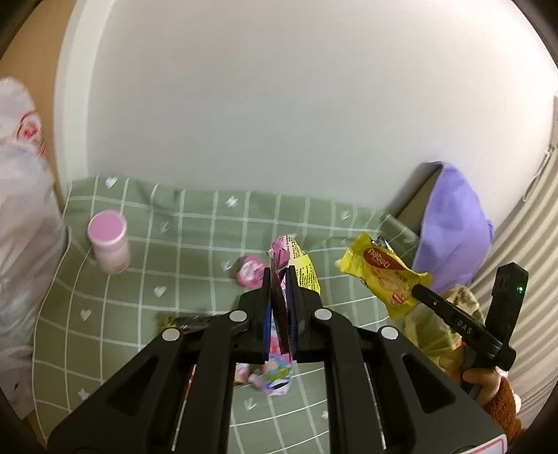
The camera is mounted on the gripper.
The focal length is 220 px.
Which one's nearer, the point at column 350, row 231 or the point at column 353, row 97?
the point at column 353, row 97
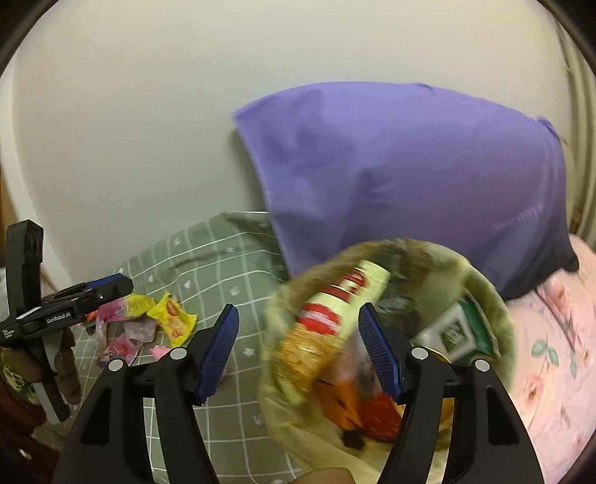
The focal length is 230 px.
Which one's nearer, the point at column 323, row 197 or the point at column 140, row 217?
the point at column 323, row 197
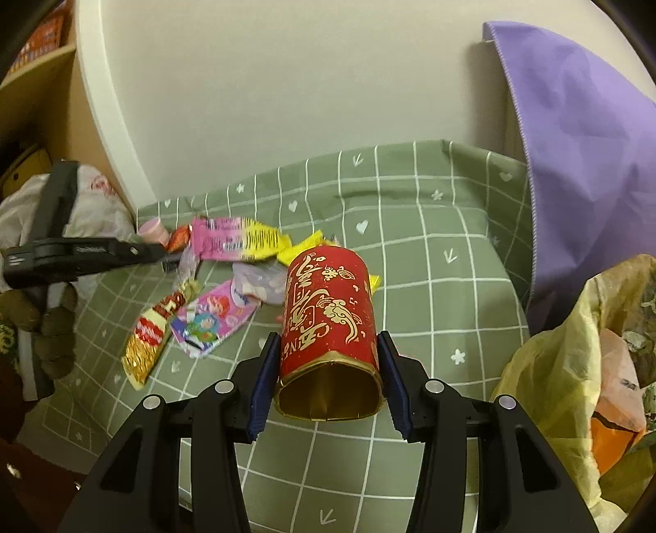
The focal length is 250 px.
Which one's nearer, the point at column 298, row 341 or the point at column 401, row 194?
the point at column 298, row 341
